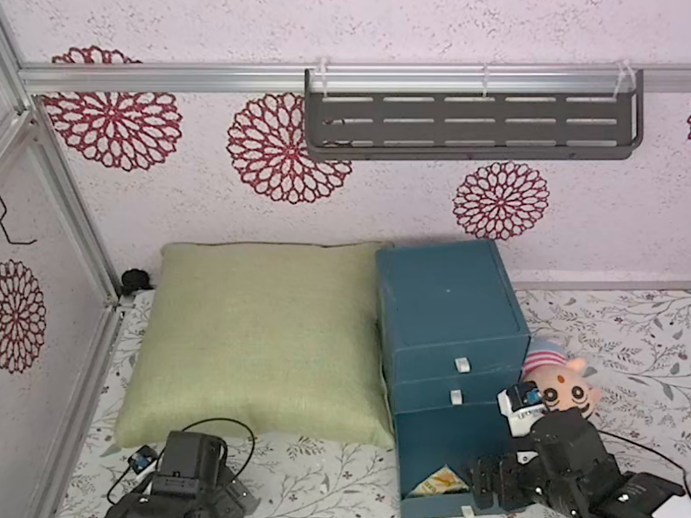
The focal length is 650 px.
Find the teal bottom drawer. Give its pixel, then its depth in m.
(455, 438), 0.953 m
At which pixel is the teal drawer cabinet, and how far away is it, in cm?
(454, 322), 89.4 cm
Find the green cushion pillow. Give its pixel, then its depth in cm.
(297, 350), 98.8 cm
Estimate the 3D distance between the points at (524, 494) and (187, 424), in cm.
41.0
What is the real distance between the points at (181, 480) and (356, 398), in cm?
34.2
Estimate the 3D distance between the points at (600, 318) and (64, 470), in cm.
95.1
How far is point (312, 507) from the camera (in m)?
0.959
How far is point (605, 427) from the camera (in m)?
1.045
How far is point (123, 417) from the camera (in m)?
0.964
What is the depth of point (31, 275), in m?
1.028
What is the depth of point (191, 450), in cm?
69.2
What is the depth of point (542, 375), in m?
1.014
